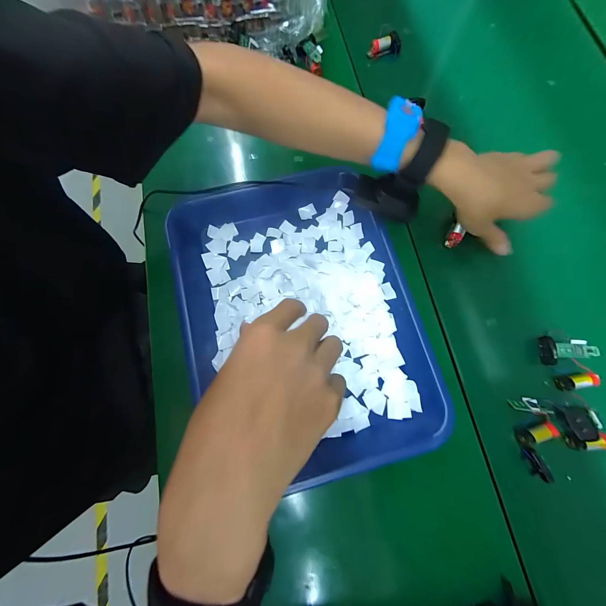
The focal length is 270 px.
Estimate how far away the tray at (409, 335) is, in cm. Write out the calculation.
Edge pixels: (256, 185), (346, 476)
Real size ~ 36.1 cm
Size in pixels = sqrt((346 - 256)**2 + (476 - 185)**2) = 305 px
Depth = focal length * real size / size in pixels = 270 * 36.1 / 305 = 32.0 cm
